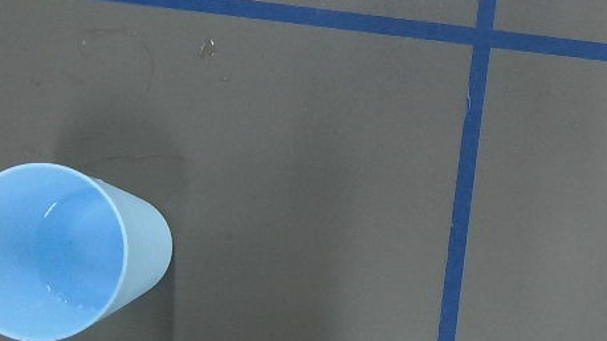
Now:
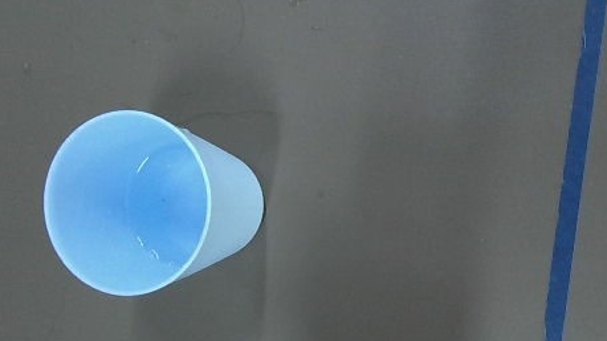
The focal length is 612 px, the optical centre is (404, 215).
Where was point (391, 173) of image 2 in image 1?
[297, 216]
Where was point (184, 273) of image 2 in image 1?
[100, 318]
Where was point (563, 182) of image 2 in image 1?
[452, 225]
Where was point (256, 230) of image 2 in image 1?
[165, 271]
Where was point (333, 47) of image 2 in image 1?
[241, 97]
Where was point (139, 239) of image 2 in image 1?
[45, 283]
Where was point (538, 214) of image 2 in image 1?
[430, 253]
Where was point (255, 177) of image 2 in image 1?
[164, 220]
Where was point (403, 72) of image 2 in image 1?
[308, 123]
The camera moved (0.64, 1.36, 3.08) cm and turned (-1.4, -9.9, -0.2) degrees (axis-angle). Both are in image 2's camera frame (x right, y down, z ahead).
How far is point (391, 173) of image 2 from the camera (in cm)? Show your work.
Same point in image 1: (297, 216)
Lens distortion: small
With the camera's turn undone = (297, 216) rotated by (1.4, 9.9, 0.2) degrees = (404, 201)
Parallax in y = 201 − 173 = 28 px
Pixels from centre = 201 − 215 = -14 px
Depth = (focal length × move down − pixels from centre × move ahead) / parallax = (612 × 1.36 − (-14) × 3.08) / 28 = (832.32 − (-43.12)) / 28 = 875.44 / 28 = 31.3 cm
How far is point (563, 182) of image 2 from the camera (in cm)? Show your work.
Same point in image 1: (452, 225)
Lens distortion: small
With the camera's turn undone = (452, 225) rotated by (1.4, 9.9, 0.2) degrees = (561, 210)
Parallax in y = 210 − 182 = 28 px
Pixels from centre = 210 − 215 = -5 px
Depth = (focal length × move down − pixels from centre × move ahead) / parallax = (612 × 1.36 − (-5) × 3.08) / 28 = (832.32 − (-15.4)) / 28 = 847.72 / 28 = 30.3 cm
